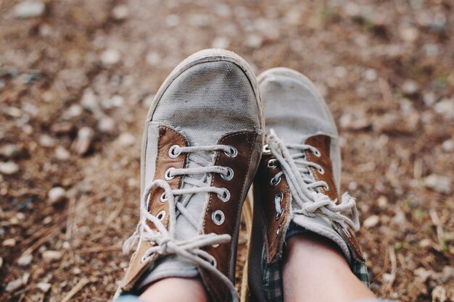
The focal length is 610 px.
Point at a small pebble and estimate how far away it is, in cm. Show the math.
Location: (83, 140)
Endpoints: (77, 153), (89, 127)
Size in pixels = sqrt((89 - 77)^2 + (153 - 127)^2) = 29 px
Real size: about 3.1 cm
Distance from the camera = focal length * real size / size in pixels = 610 * 3.1 / 29 = 65.2 cm
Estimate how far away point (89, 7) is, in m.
0.772
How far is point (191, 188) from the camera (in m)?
0.520
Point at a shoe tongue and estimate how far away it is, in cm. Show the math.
Location: (193, 199)
Endpoints: (184, 238), (203, 152)
Size in pixels = sqrt((203 - 184)^2 + (238 - 152)^2) = 88 px
Real size: about 7.4 cm
Distance from the camera = focal length * real size / size in pixels = 610 * 7.4 / 88 = 51.3 cm
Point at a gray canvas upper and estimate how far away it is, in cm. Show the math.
Location: (199, 124)
Endpoints: (164, 276), (217, 61)
Size in pixels = sqrt((217 - 164)^2 + (276 - 61)^2) = 221 px
Real size: about 20.2 cm
Distance from the camera = focal length * real size / size in pixels = 610 * 20.2 / 221 = 55.8 cm
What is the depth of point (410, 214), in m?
0.622
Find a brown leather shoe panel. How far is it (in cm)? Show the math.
Location: (154, 200)
Endpoints: (130, 290), (175, 130)
Size in pixels = sqrt((175 - 130)^2 + (290 - 130)^2) = 166 px
Real size: about 14.8 cm
Distance from the camera = focal length * real size / size in pixels = 610 * 14.8 / 166 = 54.4 cm
